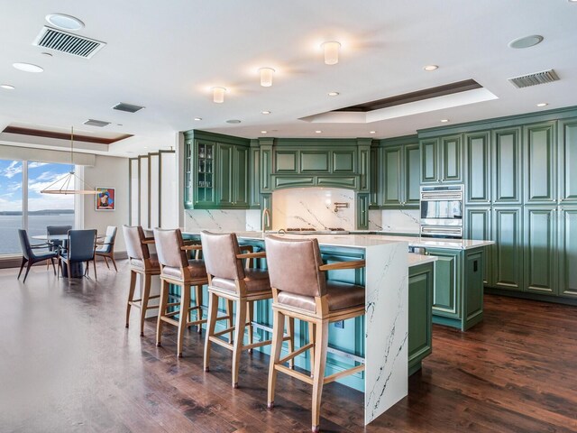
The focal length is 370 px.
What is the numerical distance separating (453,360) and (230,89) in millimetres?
3308

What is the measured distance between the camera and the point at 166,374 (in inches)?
107

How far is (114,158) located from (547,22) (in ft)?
30.4

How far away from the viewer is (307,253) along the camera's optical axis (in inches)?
80.7

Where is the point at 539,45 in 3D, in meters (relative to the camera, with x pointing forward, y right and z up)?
(2.85, 1.91, 1.30)

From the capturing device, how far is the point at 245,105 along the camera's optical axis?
4547 mm

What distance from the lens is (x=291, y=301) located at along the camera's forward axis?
2219 mm

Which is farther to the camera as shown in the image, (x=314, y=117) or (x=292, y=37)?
(x=314, y=117)

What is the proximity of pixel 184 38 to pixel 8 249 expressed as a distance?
25.6 feet

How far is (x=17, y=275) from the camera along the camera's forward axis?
7.06 meters

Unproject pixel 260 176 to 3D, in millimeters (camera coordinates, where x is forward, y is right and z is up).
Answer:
(6535, -496, 700)

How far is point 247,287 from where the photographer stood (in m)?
2.67

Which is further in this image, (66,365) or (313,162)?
(313,162)

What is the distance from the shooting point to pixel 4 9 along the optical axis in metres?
2.36

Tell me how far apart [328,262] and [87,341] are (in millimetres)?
2404

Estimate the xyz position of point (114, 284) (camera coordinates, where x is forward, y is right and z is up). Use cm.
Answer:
(627, -291, -114)

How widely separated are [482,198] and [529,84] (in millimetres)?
1941

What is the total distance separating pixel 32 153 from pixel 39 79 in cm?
555

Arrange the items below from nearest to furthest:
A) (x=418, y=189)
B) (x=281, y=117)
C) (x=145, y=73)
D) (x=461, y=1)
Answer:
(x=461, y=1) → (x=145, y=73) → (x=281, y=117) → (x=418, y=189)

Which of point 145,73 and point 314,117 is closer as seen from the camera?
point 145,73

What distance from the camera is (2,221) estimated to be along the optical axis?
8078 millimetres

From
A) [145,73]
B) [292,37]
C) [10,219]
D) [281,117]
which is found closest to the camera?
[292,37]

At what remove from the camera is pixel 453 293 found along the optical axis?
367 centimetres
